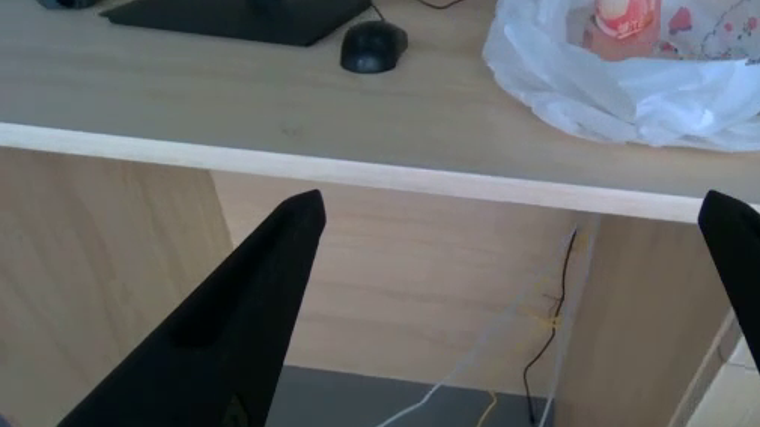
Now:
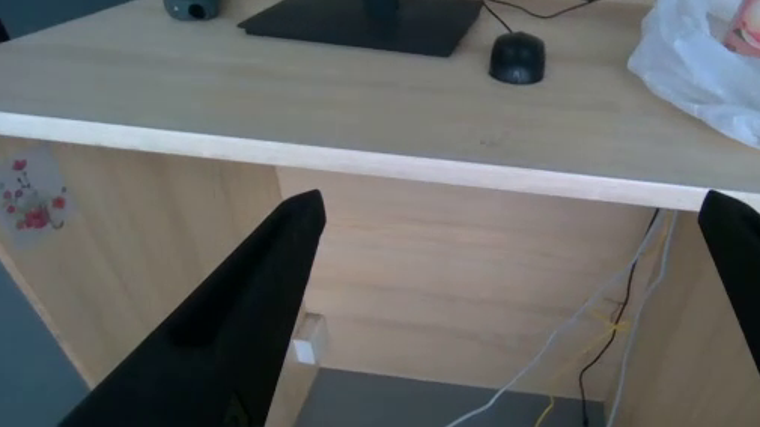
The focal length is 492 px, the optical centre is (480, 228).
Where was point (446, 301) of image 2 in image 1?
[385, 297]
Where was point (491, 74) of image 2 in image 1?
[341, 63]
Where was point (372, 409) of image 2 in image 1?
[317, 405]
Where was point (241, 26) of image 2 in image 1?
[104, 15]
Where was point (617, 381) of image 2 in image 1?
[559, 378]
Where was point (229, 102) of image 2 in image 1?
[44, 91]
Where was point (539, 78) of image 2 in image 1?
[390, 68]
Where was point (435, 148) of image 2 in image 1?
[232, 136]
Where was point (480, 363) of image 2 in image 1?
[425, 359]
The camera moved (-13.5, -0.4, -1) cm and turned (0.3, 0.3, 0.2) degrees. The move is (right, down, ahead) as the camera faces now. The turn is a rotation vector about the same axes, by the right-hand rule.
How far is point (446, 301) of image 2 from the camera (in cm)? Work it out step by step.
In image 1: (385, 297)
Lens distortion: small
Without the rotation = (385, 297) rotated by (-0.3, -0.3, -0.2) degrees = (382, 300)
Disparity in x = 382 - 446 = -64 px
Pixels from centre = 382 - 480 = -98 px
Depth = (focal length * move right - pixels from centre * move ahead) / disparity = (492 * (-13.5) - (-98) * (-1)) / (-64) = (-6642 - 98) / (-64) = -6740 / (-64) = 105.3 cm
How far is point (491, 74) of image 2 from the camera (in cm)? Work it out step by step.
In image 1: (341, 63)
Lens distortion: small
Without the rotation = (341, 63) rotated by (-0.3, -0.3, -0.2) degrees = (338, 66)
Disparity in x = 338 - 491 = -153 px
Pixels from centre = 338 - 480 = -142 px
Depth = (focal length * move right - pixels from centre * move ahead) / disparity = (492 * (-13.5) - (-142) * (-1)) / (-153) = (-6642 - 142) / (-153) = -6784 / (-153) = 44.3 cm
